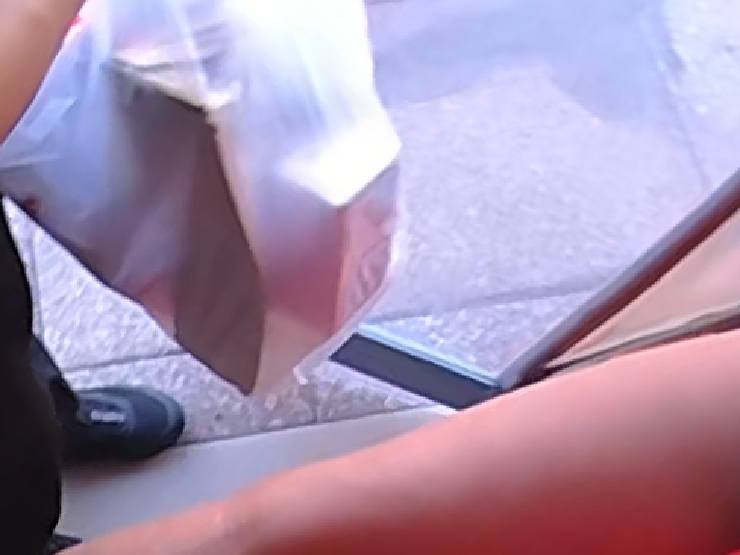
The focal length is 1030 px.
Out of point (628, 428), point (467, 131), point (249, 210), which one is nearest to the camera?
point (628, 428)

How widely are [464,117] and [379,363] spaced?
556 millimetres

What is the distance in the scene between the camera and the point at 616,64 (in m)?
1.959

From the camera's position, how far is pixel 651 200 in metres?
1.828

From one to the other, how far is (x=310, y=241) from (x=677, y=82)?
4.379ft

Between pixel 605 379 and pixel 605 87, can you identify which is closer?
pixel 605 379

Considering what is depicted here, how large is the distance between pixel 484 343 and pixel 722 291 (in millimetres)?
342

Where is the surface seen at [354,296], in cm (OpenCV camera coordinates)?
(-1.6, 1.6, 87.2)

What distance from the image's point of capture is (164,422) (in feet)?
4.777

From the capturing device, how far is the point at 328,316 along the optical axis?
84.4cm

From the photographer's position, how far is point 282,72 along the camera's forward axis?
0.742 meters

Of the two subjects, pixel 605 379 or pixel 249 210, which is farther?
pixel 249 210

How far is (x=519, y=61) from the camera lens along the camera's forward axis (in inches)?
74.63

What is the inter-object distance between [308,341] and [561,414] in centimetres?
48.5

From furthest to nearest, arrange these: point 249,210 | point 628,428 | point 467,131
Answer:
1. point 467,131
2. point 249,210
3. point 628,428

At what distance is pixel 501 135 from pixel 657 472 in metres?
1.462

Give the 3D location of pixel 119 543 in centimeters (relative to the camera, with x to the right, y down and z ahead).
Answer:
(-9.9, 10.5, 39.2)

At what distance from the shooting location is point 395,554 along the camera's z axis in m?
0.405

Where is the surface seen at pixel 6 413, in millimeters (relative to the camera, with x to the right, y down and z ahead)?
(-288, 108, 783)

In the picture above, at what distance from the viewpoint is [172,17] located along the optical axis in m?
0.662

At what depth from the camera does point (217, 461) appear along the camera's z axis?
1459 millimetres

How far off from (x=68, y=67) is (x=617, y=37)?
1507 mm
